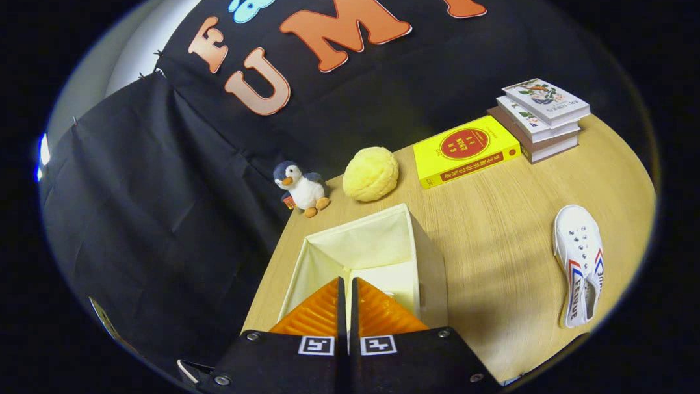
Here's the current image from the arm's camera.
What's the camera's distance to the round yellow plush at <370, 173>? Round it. Roughly 52 cm
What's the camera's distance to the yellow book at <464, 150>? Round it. Roughly 45 cm
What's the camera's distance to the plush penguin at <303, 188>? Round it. Roughly 67 cm
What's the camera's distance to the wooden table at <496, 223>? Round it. Roughly 32 cm
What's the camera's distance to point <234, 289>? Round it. Roughly 81 cm
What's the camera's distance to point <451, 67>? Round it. Roughly 48 cm
